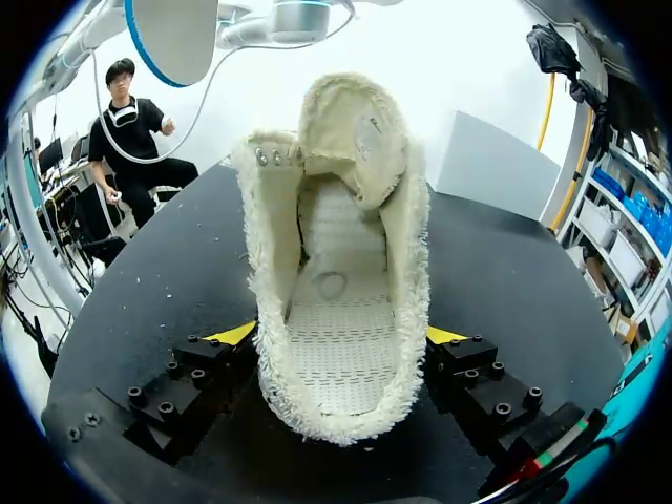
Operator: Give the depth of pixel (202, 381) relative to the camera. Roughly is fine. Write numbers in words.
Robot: two inches
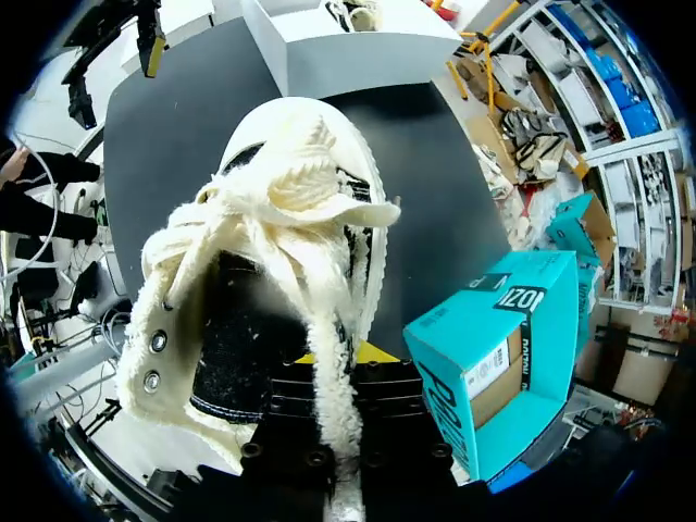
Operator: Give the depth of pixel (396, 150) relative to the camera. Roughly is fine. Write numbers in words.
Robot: thirteen inches
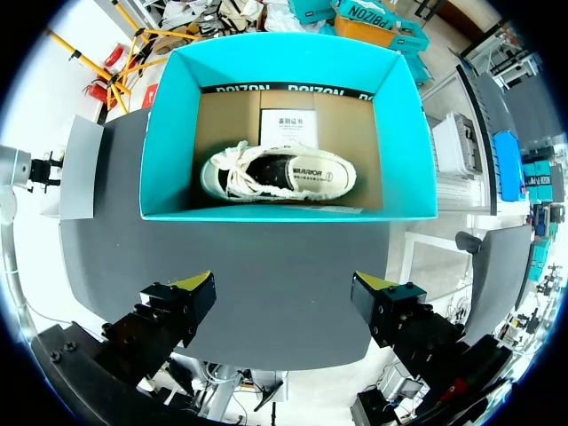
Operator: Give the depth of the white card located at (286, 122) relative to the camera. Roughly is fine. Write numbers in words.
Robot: fourteen inches
